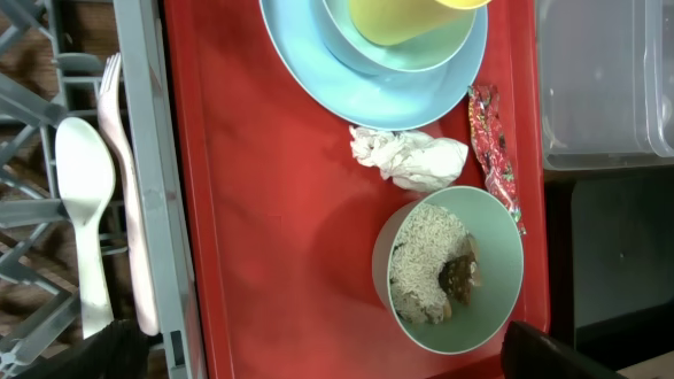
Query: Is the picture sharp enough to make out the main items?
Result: Yes, the main items are reasonably clear, though the image is a little soft.
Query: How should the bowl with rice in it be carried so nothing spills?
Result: Keep it upright and level.
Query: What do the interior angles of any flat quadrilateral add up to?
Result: They always add up to 360 degrees.
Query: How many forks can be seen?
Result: Just one.
Query: Exercise: find the lateral displacement from the fingertips to the white plastic spoon seen at (x=84, y=218). In cm, please. A rough figure will do.
Result: left 12
